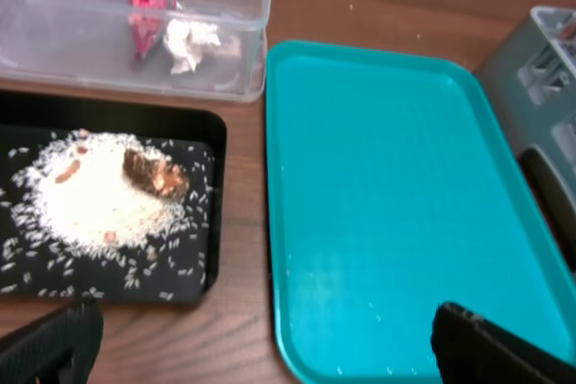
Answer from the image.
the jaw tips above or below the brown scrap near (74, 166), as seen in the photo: below
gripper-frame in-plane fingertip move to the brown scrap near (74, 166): left by 7.3 in / down by 2.0 in
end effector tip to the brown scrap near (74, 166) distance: 11.9 in
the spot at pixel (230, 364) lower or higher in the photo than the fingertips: lower
